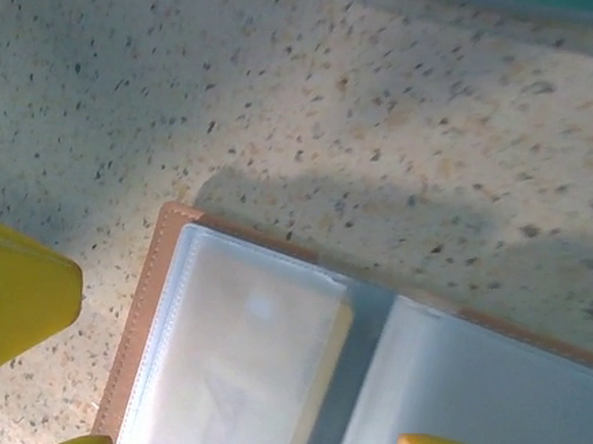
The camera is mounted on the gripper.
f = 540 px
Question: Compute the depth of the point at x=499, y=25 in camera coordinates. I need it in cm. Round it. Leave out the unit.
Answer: 15

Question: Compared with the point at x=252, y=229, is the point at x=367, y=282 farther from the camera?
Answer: No

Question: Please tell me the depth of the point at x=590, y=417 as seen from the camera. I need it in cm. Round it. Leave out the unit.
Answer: 12

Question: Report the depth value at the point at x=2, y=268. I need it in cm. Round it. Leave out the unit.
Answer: 12

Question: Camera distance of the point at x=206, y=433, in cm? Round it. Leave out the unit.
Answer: 16

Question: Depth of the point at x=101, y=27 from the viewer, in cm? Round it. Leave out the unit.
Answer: 21

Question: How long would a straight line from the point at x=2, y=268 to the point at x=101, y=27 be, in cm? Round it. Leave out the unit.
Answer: 13

